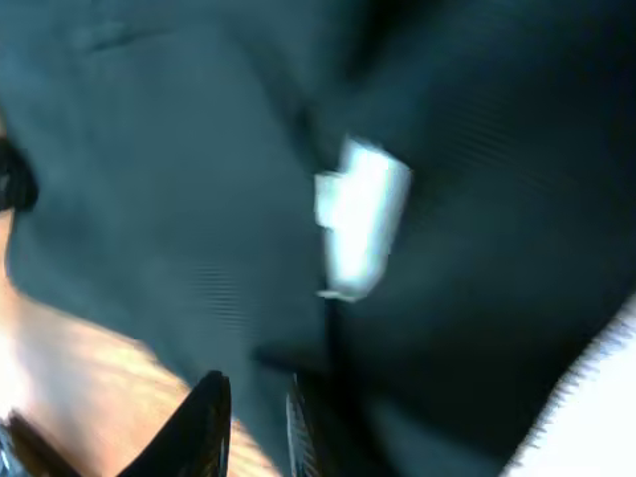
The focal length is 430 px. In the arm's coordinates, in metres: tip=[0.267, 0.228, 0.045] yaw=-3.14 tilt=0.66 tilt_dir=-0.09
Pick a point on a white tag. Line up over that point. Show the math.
White tag: at (361, 219)
Where the gripper would land: (351, 309)
Error right in the image ~ 0.000 m
Error up in the image ~ 0.029 m
Image right, in the arm's axes = (cos(yaw), sin(yaw)) = (cos(-3.14), sin(-3.14)) = (-1.000, -0.002)
Image up, in the arm's axes = (-sin(yaw), cos(yaw)) = (0.002, -1.000)
Move = error right * image right + error up * image up = 0.000 * (-1.000, -0.002) + 0.029 * (0.002, -1.000) = (0.000, -0.029) m
New position = tip + move = (0.267, 0.228) + (0.000, -0.029) = (0.267, 0.199) m
Distance to move = sqrt(0.000**2 + (-0.029)**2) = 0.029 m
Already lined up (within 0.02 m)? 0.029 >= 0.02, so no
